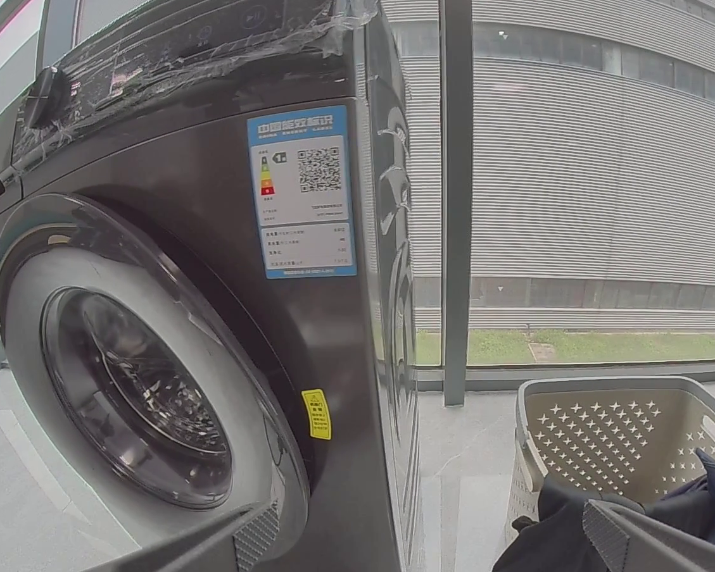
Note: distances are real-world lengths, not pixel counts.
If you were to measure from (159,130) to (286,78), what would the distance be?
0.341 ft

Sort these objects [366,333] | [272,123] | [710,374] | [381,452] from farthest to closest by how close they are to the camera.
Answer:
1. [710,374]
2. [381,452]
3. [366,333]
4. [272,123]

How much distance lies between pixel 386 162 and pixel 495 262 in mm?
799

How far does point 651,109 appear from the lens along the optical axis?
0.71m

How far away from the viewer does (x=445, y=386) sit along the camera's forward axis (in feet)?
3.13

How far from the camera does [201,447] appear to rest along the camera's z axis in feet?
1.49

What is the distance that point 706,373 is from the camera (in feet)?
2.64

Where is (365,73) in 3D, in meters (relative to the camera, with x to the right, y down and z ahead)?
(0.000, -0.140, 0.203)

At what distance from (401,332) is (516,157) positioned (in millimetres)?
768

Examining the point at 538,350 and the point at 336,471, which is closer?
the point at 336,471

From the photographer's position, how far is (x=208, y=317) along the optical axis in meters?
0.21

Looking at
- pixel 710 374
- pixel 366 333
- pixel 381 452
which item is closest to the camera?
pixel 366 333

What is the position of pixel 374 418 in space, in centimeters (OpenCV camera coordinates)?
(1.2, 11.0, 26.2)

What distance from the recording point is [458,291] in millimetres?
858

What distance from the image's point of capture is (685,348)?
0.88m

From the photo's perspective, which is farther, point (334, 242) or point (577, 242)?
point (577, 242)

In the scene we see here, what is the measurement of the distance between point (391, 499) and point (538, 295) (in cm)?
89.6

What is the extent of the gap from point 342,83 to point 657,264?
1.20m

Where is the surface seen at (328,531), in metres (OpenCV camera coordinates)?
(-0.047, 0.290, 0.333)

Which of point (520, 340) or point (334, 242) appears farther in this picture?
point (520, 340)

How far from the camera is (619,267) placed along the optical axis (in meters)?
0.88

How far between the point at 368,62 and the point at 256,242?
144 mm

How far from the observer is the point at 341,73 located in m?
0.19
